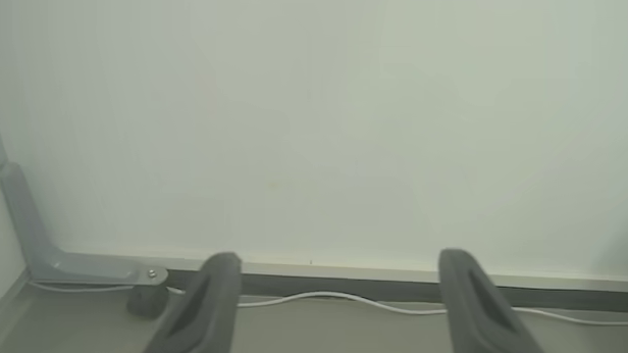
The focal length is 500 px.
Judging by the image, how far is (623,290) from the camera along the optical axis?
810 mm

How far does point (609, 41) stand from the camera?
63.4 centimetres

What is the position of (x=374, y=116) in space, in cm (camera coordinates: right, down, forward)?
(8.7, -8.3, 70.5)

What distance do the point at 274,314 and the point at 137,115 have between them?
14.68 inches

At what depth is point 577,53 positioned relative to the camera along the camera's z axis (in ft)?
2.114

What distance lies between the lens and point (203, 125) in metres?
0.726

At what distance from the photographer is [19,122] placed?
734 mm

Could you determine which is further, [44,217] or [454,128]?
[44,217]

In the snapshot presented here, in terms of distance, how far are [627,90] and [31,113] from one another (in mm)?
828

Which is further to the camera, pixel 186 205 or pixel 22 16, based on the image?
pixel 186 205

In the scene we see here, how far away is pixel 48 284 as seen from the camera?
85.9 cm

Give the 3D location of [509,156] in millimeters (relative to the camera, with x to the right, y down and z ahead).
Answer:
(289, -30, 719)

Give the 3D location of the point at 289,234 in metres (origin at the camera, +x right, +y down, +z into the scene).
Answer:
(-0.038, 0.093, 0.807)

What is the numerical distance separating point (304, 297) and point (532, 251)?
1.290 ft

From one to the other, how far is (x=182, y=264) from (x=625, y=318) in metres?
0.775

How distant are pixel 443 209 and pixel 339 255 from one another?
0.187 metres

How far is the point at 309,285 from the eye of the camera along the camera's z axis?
0.842m

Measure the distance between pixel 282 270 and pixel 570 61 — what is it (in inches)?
20.81

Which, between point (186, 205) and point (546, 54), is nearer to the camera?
point (546, 54)

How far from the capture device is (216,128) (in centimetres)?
72.7

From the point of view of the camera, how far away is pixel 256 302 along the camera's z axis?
842 millimetres
